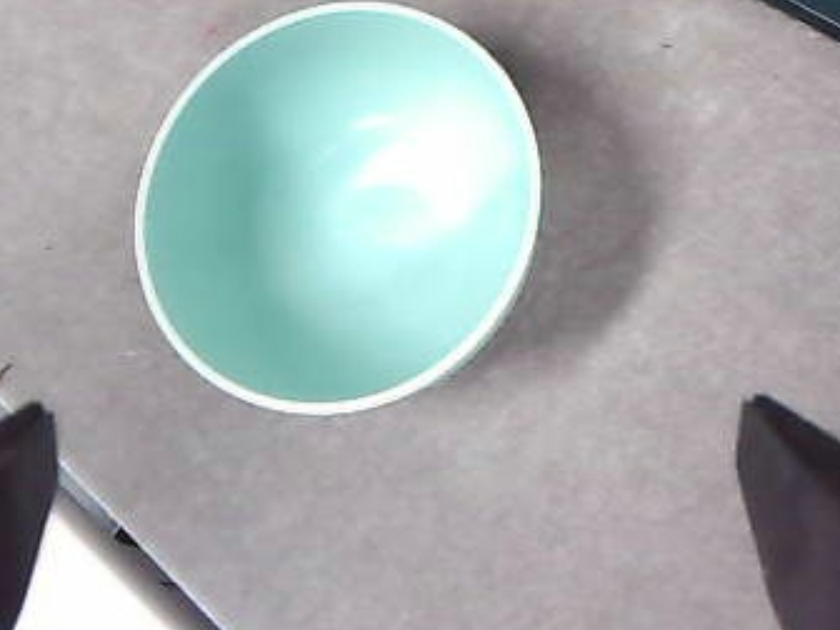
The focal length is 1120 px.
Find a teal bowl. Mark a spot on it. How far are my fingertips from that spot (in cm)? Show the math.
Where the fingertips would meet: pixel (406, 437), depth ~ 12.3 cm
Teal bowl: pixel (336, 221), depth ~ 36.8 cm
Forward = object depth - fingertip depth = 36.8 - 12.3 = 24.5 cm
Right of the fingertips ~ -2.1 cm
Down from the fingertips ~ -1.2 cm
Total distance = sqrt(forward**2 + right**2 + down**2) = sqrt(24.5**2 + (-2.1)**2 + (-1.2)**2) = 24.6 cm
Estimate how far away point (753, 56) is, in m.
0.346
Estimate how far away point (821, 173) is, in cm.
33.0
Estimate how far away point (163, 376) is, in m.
0.371
